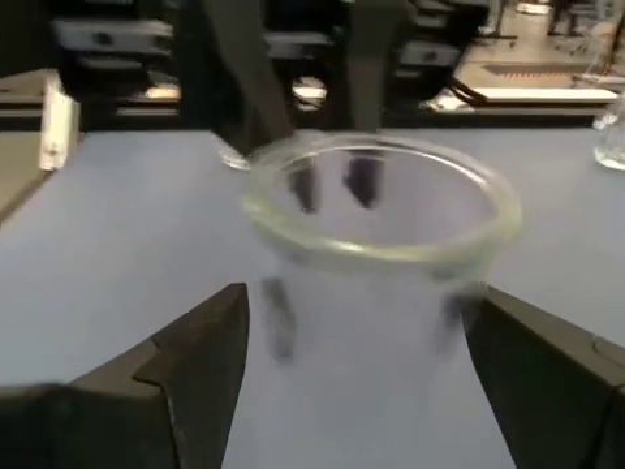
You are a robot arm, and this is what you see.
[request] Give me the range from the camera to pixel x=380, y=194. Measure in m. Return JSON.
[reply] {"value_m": 0.147}
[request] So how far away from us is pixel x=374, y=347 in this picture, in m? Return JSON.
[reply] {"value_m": 0.227}
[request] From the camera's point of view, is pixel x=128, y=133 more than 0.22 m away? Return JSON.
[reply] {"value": true}
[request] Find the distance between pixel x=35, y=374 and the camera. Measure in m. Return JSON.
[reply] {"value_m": 0.208}
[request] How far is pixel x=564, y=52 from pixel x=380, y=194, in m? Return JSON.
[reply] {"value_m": 5.474}
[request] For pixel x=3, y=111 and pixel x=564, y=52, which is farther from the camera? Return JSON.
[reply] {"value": "pixel x=564, y=52"}
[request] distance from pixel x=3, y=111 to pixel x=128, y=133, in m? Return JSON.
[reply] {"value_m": 0.154}
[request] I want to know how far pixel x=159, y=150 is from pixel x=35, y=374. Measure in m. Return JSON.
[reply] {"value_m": 0.290}
